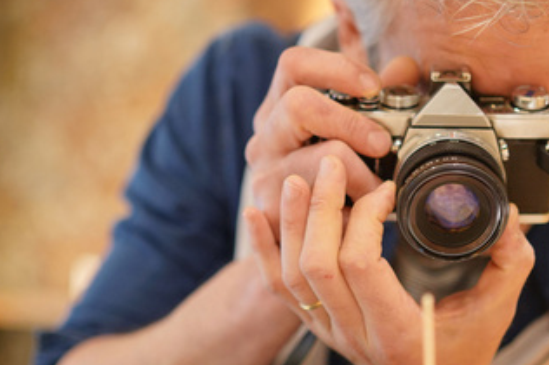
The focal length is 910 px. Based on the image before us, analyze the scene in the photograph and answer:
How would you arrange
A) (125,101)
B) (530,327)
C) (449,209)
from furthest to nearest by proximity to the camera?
(125,101)
(530,327)
(449,209)

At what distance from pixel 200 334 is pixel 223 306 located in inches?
1.0

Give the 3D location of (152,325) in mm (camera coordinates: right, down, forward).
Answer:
(-93, 109, 703)

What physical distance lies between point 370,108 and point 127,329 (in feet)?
0.99

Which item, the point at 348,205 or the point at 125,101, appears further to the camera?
the point at 125,101

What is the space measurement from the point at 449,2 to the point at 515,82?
0.07 m

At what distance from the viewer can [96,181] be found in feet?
9.21

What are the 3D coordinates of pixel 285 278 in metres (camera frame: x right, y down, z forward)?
(0.01, 0.06, 0.53)

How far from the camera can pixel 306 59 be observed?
0.53m

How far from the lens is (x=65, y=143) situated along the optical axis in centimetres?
293

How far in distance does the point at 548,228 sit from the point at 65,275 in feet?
7.97

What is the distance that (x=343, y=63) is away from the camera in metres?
0.52

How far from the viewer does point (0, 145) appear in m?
3.09

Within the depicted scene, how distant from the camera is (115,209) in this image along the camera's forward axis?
2743mm

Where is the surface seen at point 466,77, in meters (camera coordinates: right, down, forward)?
(0.11, -0.06, 0.53)

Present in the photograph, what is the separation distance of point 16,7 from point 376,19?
2.73 meters

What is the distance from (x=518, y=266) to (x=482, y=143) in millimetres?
73

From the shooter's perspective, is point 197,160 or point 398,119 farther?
point 197,160

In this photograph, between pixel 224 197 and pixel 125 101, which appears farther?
pixel 125 101

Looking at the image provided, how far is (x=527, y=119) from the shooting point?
1.75 feet

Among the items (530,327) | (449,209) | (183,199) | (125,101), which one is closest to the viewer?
(449,209)

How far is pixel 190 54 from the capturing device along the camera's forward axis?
2674 millimetres

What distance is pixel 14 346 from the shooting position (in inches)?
113
